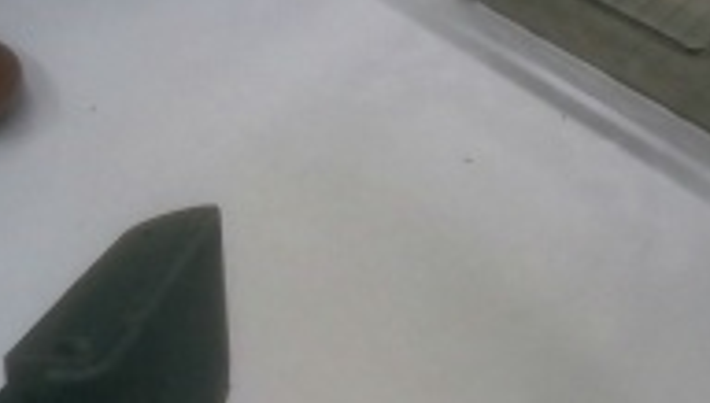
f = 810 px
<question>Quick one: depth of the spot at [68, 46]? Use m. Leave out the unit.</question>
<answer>0.346</answer>
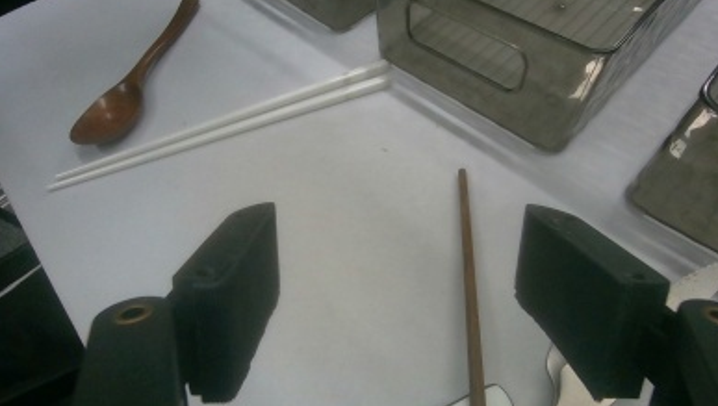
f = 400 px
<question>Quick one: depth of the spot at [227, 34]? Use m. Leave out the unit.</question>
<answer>0.341</answer>
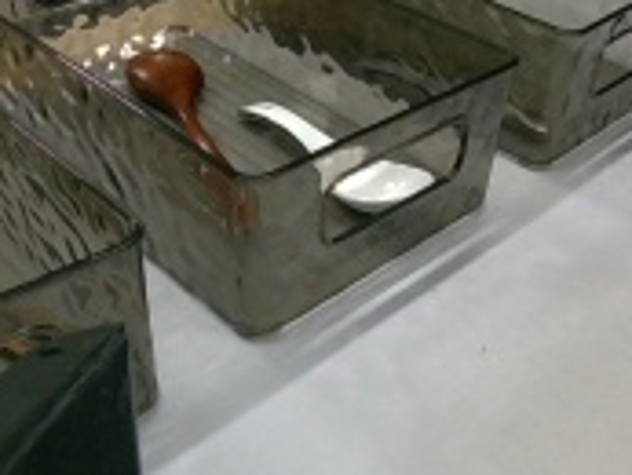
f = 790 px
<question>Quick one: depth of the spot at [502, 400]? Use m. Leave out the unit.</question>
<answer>0.290</answer>
